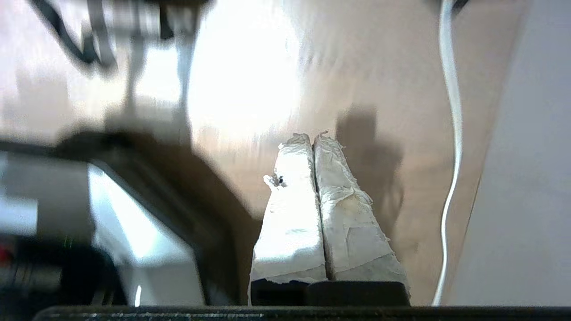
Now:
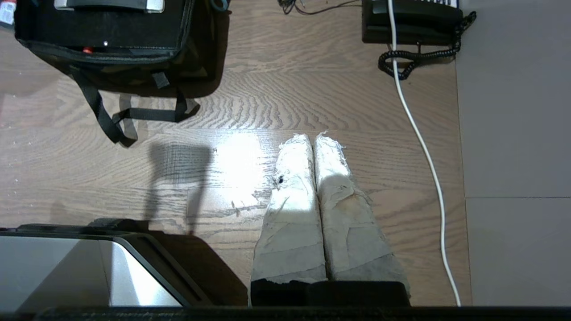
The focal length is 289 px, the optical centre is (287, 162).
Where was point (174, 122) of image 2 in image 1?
[160, 45]
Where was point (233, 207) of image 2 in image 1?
[231, 150]
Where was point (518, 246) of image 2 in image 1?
[525, 233]
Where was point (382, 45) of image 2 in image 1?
out of view
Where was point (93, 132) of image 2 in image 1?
[62, 49]
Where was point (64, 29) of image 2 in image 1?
out of view
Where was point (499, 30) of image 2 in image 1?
out of view
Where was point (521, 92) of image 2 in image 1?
out of view
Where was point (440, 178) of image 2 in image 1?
[463, 140]
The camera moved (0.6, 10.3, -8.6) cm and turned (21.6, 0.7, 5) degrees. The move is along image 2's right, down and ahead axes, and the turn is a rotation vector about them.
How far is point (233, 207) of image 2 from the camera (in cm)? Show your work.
Same point in image 1: (231, 150)
Lens distortion: small
With the camera's turn undone = (231, 150) rotated by (-21.6, -0.7, -5) degrees = (228, 268)
Disparity in y = 268 − 207 = 61 px
Pixels from centre = 268 − 162 = 106 px
Depth = (focal length × move down − pixels from centre × move ahead) ÷ disparity = (289 × 10.3 − 106 × (-8.6)) ÷ 61 = (2976.7 − (-911.6)) ÷ 61 = 3888.3 ÷ 61 = 63.7 cm
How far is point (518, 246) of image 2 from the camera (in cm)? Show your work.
Same point in image 1: (525, 233)
Lens distortion: small
With the camera's turn undone = (525, 233) rotated by (-21.6, -0.7, -5) degrees = (570, 339)
Disparity in y = 339 − 246 = 93 px
Pixels from centre = 339 − 162 = 177 px
Depth = (focal length × move down − pixels from centre × move ahead) ÷ disparity = (289 × 10.3 − 177 × (-8.6)) ÷ 93 = (2976.7 − (-1522.2)) ÷ 93 = 4498.9 ÷ 93 = 48.4 cm
